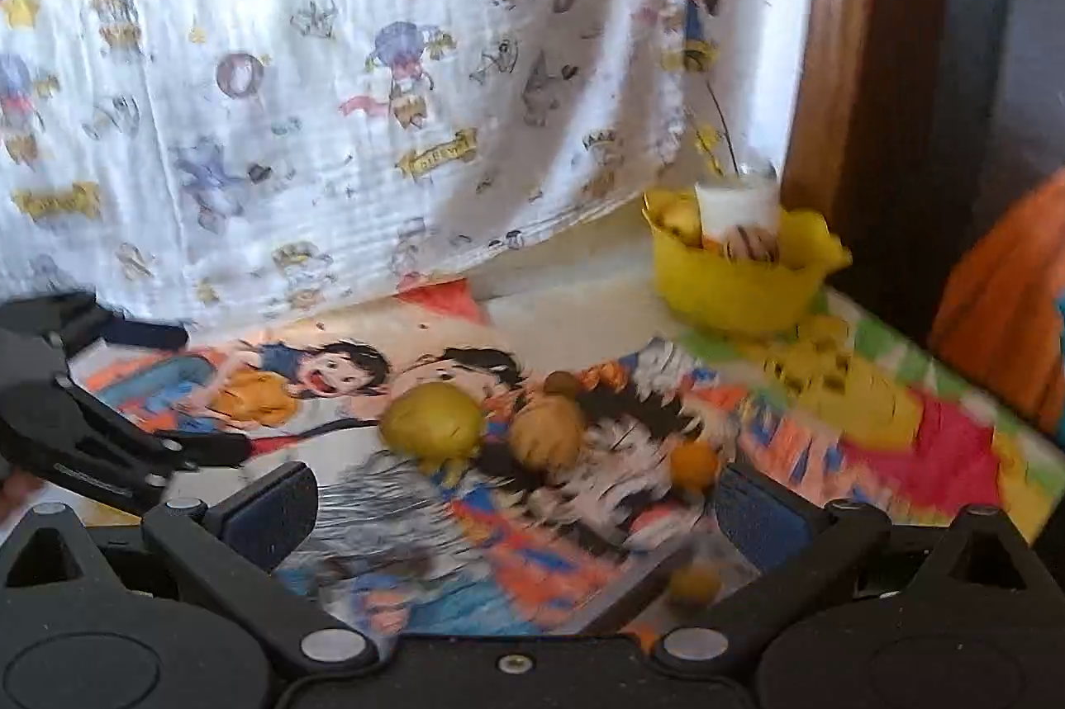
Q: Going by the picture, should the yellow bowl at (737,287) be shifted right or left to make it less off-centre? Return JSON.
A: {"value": "left"}
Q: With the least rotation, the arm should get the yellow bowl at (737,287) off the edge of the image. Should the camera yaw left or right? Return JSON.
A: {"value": "left"}
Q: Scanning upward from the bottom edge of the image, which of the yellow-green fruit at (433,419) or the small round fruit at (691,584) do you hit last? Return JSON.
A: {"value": "the yellow-green fruit"}
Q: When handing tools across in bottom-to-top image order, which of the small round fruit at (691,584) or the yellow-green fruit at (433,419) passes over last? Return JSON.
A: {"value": "the yellow-green fruit"}
